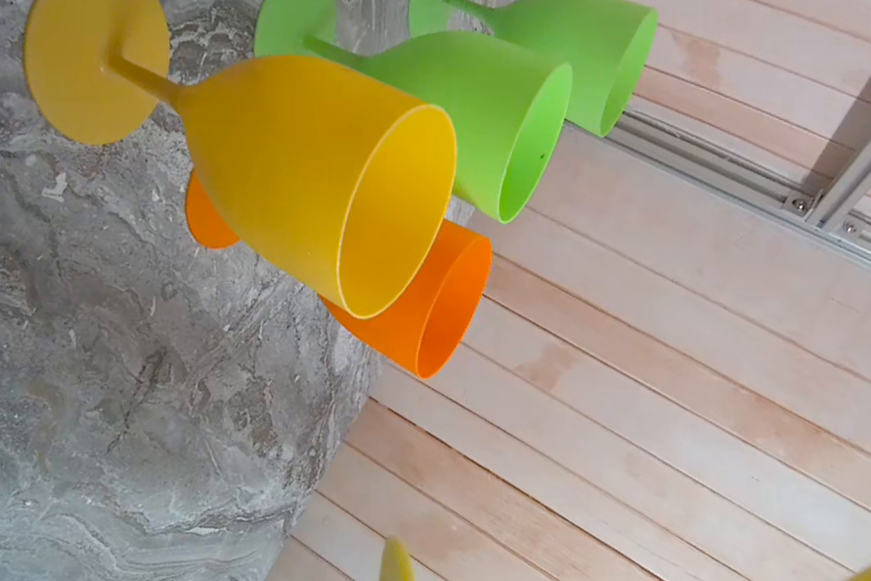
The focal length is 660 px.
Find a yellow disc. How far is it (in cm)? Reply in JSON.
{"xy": [97, 14], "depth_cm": 27.9}
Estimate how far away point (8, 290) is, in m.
0.308
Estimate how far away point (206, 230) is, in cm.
40.3
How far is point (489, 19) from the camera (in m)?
0.481
